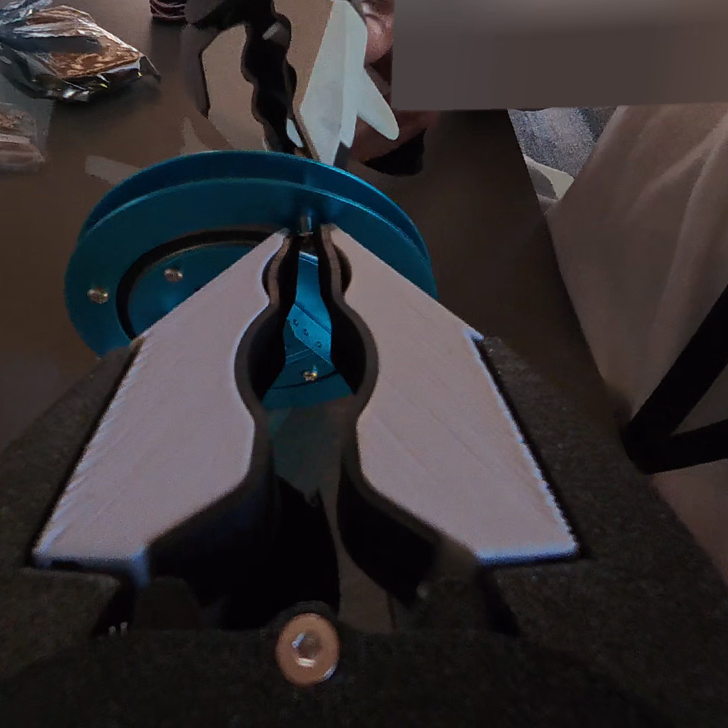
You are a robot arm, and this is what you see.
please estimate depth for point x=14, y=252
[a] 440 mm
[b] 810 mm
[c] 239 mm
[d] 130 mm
c

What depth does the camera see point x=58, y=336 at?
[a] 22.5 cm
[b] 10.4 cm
a

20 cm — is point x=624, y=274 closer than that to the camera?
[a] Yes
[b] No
b

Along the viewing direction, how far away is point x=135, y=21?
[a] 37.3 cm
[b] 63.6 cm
a

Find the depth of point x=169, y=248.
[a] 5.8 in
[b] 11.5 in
a

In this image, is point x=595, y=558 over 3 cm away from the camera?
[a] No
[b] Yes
b

